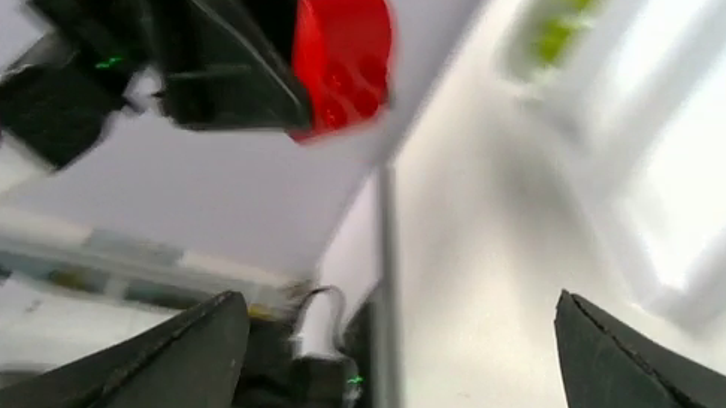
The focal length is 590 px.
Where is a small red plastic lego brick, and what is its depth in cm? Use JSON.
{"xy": [344, 26], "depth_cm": 21.8}
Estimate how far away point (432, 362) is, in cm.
46.0
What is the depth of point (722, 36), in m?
0.281
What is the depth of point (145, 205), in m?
0.796
